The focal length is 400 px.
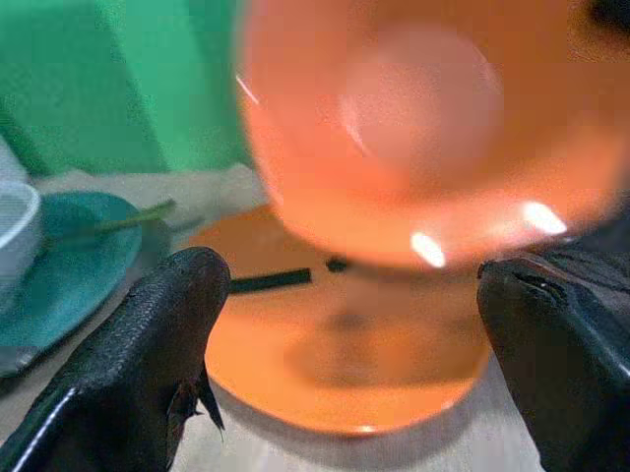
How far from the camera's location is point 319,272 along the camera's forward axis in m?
0.272

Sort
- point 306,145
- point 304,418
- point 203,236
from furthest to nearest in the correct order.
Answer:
1. point 203,236
2. point 306,145
3. point 304,418

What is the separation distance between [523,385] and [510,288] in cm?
2.0

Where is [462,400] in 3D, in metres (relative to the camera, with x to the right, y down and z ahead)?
(0.073, 0.084, 0.201)

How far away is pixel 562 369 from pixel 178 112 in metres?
0.411

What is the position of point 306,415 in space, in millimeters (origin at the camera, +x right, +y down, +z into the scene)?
(-5, 85, 187)

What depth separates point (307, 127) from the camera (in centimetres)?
22.7

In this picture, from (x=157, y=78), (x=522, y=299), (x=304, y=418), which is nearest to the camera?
(x=522, y=299)

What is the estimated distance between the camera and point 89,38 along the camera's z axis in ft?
1.228

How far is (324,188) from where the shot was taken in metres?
0.211

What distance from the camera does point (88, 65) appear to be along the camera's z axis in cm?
39.1

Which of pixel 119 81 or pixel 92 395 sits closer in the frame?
pixel 92 395

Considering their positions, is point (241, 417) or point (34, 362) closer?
point (241, 417)

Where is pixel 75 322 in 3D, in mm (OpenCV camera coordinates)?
(-153, 55, 250)

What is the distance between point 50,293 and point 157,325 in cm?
28.4

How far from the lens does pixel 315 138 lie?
0.746 ft

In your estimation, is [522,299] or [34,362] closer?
[522,299]

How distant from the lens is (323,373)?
0.214 meters

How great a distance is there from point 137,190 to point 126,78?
0.371ft

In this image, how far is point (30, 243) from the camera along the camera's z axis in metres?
0.279

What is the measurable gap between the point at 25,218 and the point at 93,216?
7.2 centimetres

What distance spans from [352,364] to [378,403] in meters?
0.028

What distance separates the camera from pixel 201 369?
85 millimetres
